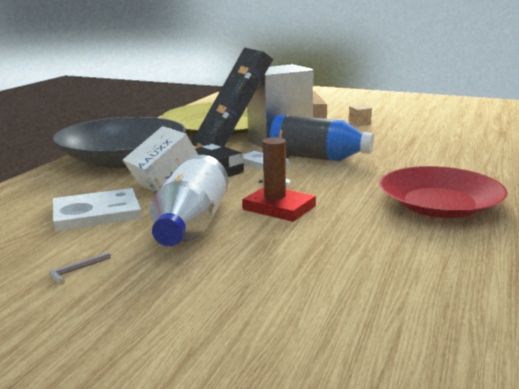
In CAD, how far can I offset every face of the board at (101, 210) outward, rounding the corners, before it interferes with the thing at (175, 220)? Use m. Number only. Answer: 0.03
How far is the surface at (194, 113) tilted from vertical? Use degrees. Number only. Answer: 71
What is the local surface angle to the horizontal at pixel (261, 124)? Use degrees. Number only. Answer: 90
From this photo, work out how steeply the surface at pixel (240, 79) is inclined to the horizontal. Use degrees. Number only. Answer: 54
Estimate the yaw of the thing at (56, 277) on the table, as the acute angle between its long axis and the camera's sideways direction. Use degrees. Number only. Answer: 39
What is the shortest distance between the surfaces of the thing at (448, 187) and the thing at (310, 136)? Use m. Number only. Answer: 0.08
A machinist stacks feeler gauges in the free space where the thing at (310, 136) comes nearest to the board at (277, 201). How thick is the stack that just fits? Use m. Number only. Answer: 0.14
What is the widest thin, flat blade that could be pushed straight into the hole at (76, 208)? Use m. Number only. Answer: 0.04
